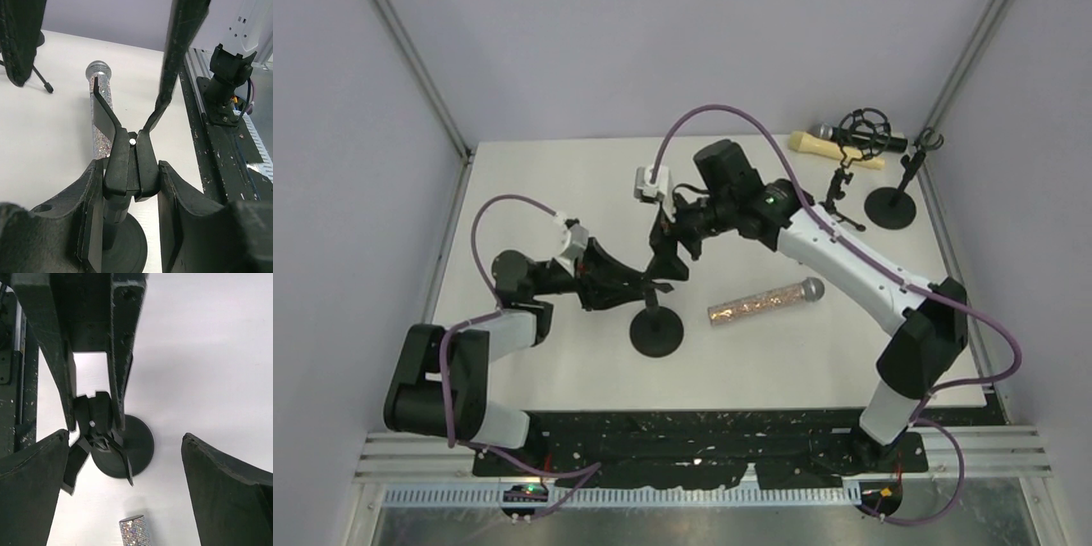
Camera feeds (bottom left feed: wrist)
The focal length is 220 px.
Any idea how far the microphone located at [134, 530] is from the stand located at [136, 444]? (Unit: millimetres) 129mm.
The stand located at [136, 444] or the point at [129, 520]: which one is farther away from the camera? The stand located at [136, 444].
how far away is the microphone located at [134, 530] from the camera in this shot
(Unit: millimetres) 305mm.
